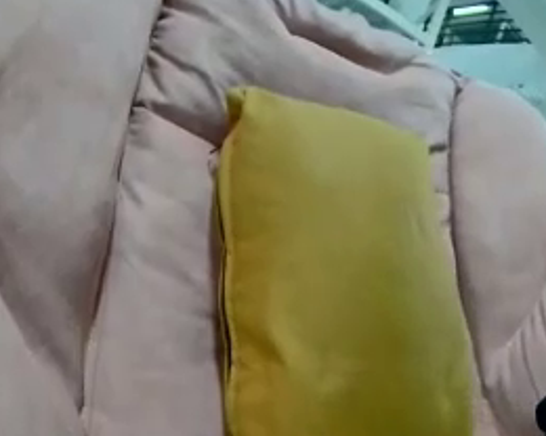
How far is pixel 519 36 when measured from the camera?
10.320ft

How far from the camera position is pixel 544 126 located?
34.5cm

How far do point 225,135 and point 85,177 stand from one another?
0.123m

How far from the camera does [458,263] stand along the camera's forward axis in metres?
0.314

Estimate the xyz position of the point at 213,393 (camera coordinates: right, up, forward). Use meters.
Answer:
(-0.045, -0.113, 0.197)

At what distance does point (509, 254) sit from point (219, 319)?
0.295 metres

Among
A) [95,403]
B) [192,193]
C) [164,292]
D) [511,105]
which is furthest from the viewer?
[511,105]

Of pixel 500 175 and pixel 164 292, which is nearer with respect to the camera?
pixel 164 292

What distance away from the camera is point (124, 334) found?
0.200m

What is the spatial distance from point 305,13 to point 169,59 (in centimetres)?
13.6

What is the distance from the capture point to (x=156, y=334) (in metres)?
0.205

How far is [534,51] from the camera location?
292.4cm

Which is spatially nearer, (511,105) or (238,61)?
(238,61)

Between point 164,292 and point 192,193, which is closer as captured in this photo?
point 164,292

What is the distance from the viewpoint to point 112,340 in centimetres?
19.6

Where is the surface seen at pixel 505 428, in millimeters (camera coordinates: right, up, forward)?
(219, -200, 207)

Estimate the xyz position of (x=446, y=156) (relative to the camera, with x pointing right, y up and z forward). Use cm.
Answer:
(21.2, 8.9, 37.3)

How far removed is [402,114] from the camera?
334 millimetres

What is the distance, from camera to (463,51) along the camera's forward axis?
12.276 ft

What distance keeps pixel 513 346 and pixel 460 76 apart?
1.293 ft

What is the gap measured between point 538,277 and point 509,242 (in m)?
0.052

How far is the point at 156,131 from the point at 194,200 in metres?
0.067

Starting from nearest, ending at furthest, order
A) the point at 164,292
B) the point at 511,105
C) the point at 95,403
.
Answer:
the point at 95,403
the point at 164,292
the point at 511,105
